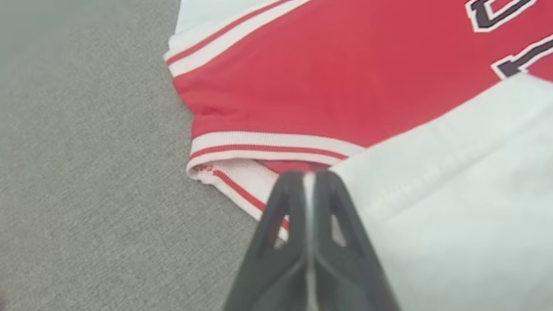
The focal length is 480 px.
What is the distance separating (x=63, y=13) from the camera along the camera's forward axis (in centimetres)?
61.6

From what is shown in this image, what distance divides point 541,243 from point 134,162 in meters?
0.19

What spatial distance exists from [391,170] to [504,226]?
33 millimetres

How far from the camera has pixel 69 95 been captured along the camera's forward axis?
0.30 metres

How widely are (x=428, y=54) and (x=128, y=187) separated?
0.15m

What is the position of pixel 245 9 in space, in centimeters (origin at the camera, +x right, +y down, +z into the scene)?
(-1.6, -7.7, 25.3)

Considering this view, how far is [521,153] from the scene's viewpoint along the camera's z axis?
0.13m

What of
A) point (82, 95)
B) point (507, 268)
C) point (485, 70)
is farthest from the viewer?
point (82, 95)

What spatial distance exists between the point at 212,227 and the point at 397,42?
0.12 meters

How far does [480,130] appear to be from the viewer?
0.439 feet

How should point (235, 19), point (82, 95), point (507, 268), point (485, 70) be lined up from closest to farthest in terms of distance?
1. point (507, 268)
2. point (485, 70)
3. point (235, 19)
4. point (82, 95)

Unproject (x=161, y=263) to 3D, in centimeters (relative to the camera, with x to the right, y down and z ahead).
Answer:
(-4.8, 4.5, 20.8)

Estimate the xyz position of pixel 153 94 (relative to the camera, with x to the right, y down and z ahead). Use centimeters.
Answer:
(-6.6, -3.3, 26.5)

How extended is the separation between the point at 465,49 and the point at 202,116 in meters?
0.12

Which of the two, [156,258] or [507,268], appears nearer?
[507,268]

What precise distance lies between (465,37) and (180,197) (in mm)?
145

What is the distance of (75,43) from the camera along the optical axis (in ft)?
1.09

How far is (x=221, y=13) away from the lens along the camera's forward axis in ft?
0.88

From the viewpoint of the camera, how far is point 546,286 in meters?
0.12

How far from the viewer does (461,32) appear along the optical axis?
0.678 ft

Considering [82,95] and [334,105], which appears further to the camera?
[82,95]

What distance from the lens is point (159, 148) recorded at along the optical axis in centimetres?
24.2
